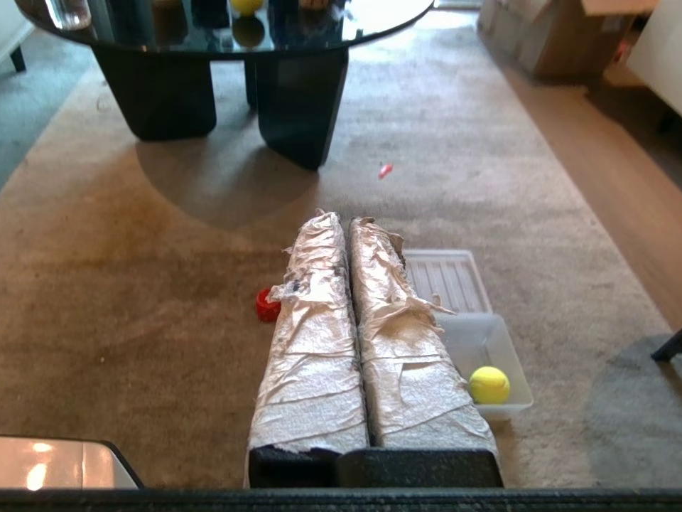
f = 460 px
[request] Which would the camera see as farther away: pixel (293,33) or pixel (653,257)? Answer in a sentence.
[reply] Of pixel (293,33) and pixel (653,257), the one with the larger depth is pixel (653,257).
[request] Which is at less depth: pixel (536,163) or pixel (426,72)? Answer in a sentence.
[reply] The nearer to the camera, of pixel (536,163) and pixel (426,72), is pixel (536,163).
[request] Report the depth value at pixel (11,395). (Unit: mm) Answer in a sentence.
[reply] Pixel (11,395) lies at roughly 761 mm from the camera.
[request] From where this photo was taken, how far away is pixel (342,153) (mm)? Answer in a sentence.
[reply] The depth at pixel (342,153) is 1335 mm.
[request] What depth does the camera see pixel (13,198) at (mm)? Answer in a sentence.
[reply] Along the camera's viewing axis, pixel (13,198) is 1099 mm out.
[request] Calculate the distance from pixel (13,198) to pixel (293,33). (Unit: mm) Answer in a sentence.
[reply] Pixel (293,33) lies at a distance from pixel (13,198) of about 836 mm.
